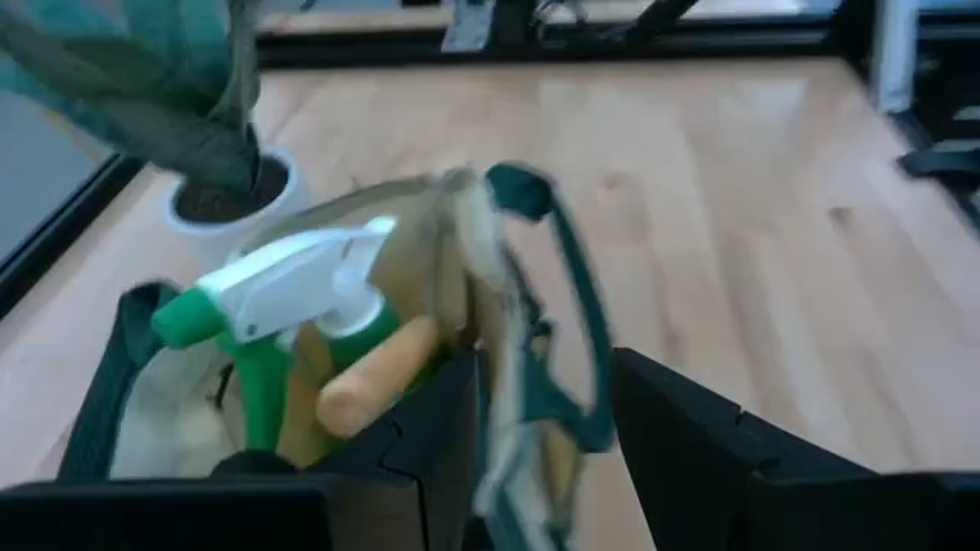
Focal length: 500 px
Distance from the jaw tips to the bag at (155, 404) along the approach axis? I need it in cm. 4
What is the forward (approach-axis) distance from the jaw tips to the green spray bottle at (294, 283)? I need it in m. 0.04
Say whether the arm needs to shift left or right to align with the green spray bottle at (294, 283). left
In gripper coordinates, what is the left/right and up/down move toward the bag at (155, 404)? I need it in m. 0.12 to the left, then 0.04 down
